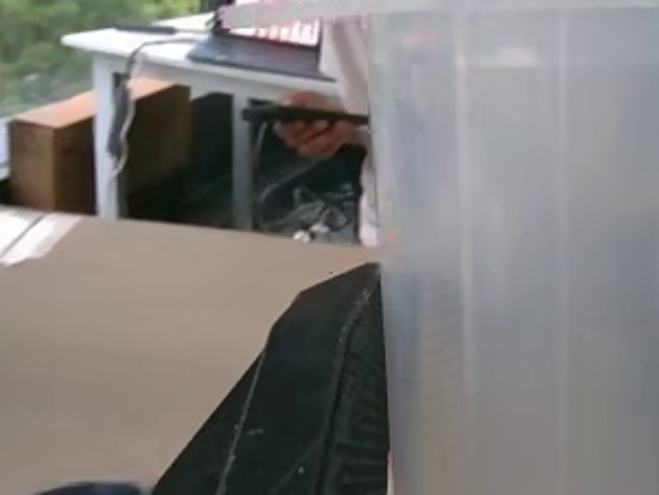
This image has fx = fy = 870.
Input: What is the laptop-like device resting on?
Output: A white table
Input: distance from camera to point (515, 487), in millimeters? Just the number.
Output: 81
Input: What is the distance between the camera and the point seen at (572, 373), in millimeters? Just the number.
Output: 77
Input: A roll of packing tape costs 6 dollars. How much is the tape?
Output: 6 dollars
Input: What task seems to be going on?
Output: Unclear; someone is holding a dark object
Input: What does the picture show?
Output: A cluttered workspace with a brown cardboard surface, a dark angular object and a translucent panel up close, and a person's hand holding a dark object near a white table behind.
